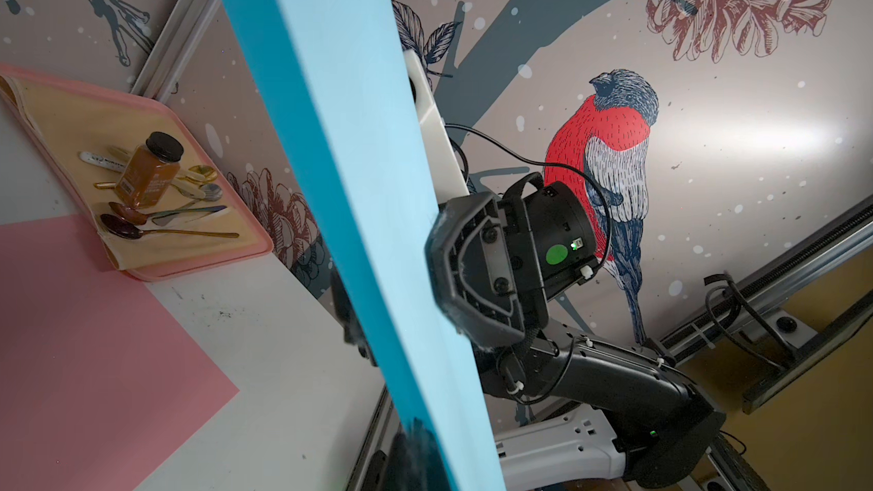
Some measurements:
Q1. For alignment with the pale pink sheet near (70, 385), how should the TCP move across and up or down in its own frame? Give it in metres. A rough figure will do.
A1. 0.32 metres to the left; 0.17 metres down

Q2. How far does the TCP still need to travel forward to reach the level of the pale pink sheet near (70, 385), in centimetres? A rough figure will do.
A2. 18 centimetres

